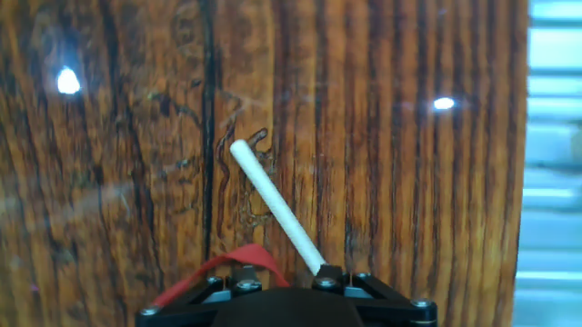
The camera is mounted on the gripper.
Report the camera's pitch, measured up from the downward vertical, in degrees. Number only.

12

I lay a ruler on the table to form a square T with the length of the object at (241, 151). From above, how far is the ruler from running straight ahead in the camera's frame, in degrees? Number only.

58

